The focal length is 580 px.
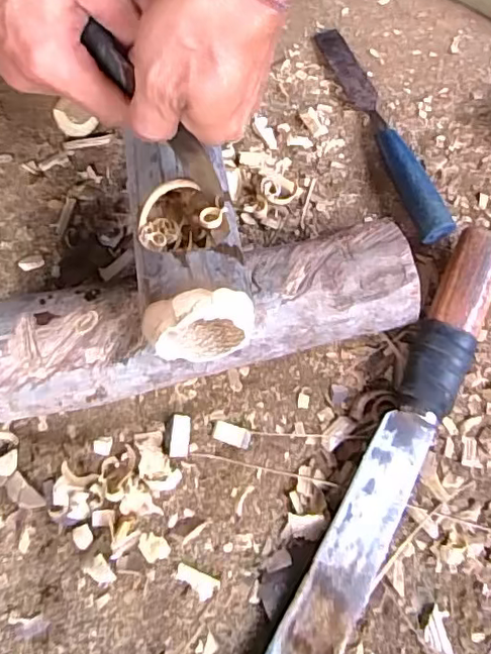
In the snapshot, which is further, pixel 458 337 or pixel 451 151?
pixel 451 151

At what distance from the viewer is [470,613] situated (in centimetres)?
36.0

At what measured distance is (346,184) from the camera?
45.1cm

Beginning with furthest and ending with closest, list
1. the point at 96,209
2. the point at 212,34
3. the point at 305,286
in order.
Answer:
the point at 96,209 > the point at 305,286 > the point at 212,34

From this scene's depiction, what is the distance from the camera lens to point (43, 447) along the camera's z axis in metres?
0.389

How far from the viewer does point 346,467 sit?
0.384 meters

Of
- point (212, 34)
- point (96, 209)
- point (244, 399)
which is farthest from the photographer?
point (96, 209)

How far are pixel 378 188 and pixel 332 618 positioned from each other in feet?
0.978

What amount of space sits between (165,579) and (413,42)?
18.50 inches

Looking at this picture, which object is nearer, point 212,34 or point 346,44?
point 212,34

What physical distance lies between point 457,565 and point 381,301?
0.552ft

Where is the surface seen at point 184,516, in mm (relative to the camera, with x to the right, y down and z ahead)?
(-36, 114, 374)

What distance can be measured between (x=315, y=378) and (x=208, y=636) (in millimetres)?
163

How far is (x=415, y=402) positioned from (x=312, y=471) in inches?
3.13

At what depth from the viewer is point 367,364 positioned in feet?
1.333

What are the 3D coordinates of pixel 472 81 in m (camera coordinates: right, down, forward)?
(0.200, -0.216, 0.477)

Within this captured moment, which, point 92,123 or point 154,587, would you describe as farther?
point 92,123

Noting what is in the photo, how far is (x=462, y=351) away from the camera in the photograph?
370mm

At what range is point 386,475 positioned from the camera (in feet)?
1.200

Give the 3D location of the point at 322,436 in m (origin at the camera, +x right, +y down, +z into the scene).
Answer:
(0.052, 0.071, 0.391)

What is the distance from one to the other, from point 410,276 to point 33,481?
0.883 feet

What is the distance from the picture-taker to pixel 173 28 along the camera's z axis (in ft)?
0.763

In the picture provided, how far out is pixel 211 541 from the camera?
37.0 cm
